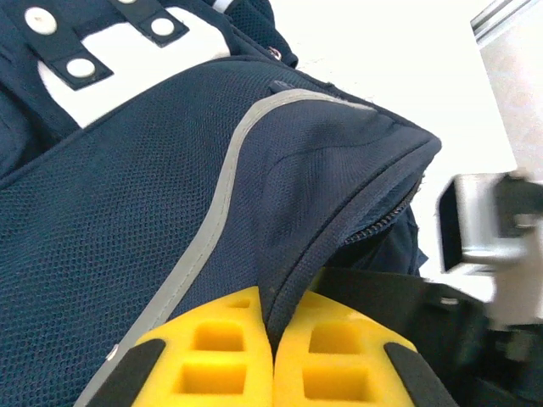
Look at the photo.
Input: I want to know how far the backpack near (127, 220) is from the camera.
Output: 14.1cm
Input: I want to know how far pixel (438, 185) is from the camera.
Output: 41.4cm
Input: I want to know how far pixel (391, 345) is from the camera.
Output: 6.2cm
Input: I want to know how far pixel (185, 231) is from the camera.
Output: 13.9cm
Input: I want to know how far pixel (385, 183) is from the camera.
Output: 8.4cm
